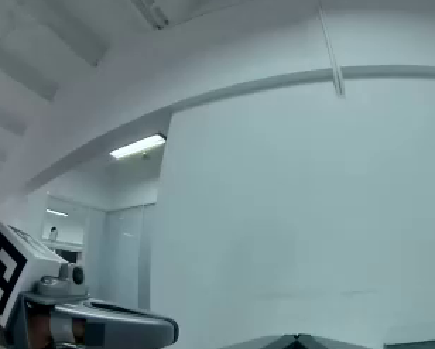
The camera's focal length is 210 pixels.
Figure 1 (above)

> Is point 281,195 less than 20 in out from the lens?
nope
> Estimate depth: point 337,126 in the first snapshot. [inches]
34.6 in
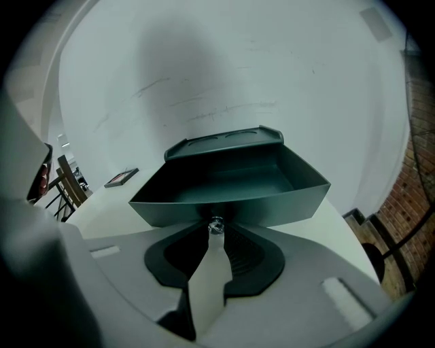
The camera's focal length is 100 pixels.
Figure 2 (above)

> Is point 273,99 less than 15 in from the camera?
yep
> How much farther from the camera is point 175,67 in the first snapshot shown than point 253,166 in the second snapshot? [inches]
56.6 in
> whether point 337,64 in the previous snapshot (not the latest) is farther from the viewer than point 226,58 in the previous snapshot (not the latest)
nope
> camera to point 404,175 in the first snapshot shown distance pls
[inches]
25.0 in
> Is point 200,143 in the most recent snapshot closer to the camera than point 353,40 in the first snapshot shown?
yep
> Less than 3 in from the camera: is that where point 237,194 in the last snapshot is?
nope
